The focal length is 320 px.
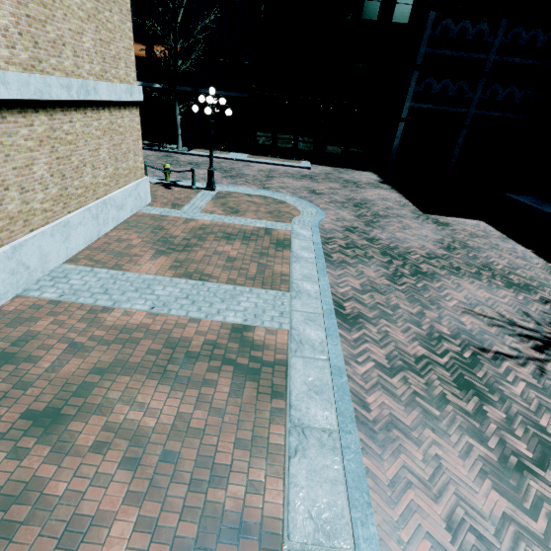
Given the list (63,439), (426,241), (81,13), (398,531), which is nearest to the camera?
(398,531)

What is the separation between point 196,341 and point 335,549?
321 cm

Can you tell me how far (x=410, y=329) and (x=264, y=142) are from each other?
19.5 m

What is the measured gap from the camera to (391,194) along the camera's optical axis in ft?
55.2

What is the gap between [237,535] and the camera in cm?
292

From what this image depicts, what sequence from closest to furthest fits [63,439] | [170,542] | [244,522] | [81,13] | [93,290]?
[170,542] → [244,522] → [63,439] → [93,290] → [81,13]

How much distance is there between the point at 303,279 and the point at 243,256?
5.79 ft

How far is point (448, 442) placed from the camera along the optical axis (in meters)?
4.20

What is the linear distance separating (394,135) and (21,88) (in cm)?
2116

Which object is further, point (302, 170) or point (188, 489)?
point (302, 170)

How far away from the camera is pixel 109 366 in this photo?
4.44 meters

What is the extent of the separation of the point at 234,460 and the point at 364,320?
12.6 feet

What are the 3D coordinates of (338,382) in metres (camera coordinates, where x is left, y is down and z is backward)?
(-0.91, 1.57, -4.67)

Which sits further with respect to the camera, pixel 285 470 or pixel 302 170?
pixel 302 170

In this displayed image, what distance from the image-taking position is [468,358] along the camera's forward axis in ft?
18.9

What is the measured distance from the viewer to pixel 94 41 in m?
7.08

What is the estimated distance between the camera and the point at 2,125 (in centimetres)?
504

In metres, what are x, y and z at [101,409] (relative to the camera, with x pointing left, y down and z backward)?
(2.17, 1.66, -3.85)

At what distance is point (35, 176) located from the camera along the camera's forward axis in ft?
19.2

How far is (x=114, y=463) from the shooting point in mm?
3315

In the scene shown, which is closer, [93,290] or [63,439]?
[63,439]

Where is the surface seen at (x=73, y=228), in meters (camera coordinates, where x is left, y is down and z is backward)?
(4.57, -1.06, -6.99)

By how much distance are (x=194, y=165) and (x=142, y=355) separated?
50.4 feet
